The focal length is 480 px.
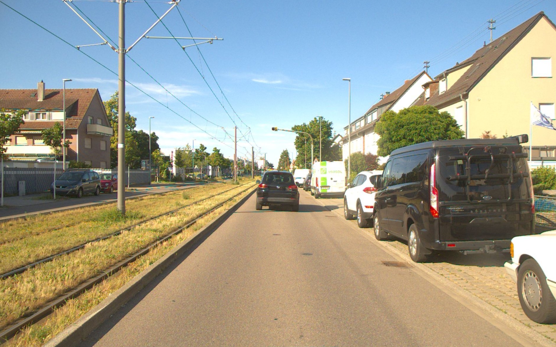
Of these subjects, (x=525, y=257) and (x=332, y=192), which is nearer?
(x=525, y=257)

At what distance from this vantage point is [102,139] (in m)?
64.1

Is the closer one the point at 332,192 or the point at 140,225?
the point at 140,225

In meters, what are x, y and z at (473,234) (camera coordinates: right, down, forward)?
(3.16, 0.94, 7.64)

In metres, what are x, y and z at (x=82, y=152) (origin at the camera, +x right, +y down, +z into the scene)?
(-23.82, -2.41, 58.29)

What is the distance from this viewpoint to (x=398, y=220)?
9.59 m

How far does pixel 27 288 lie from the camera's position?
20.7ft

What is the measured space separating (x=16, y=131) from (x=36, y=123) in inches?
1474

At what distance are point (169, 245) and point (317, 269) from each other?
382cm

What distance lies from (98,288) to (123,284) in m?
0.42

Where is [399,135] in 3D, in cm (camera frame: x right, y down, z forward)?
(592, -175, 2308)

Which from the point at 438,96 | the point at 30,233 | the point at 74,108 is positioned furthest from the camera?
the point at 74,108

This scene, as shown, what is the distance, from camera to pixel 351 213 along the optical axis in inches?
660

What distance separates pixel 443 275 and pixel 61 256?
679 cm

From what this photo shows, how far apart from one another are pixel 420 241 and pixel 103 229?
28.5ft

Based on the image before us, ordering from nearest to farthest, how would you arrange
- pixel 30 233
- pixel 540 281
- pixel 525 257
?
1. pixel 540 281
2. pixel 525 257
3. pixel 30 233

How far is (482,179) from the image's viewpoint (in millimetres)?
7263

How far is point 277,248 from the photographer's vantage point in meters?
10.00

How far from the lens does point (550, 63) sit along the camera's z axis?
96.6 feet

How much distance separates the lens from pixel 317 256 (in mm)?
9114

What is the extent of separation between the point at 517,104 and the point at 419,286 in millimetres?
26695

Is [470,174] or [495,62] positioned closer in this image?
[470,174]

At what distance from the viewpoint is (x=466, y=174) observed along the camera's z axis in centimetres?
763
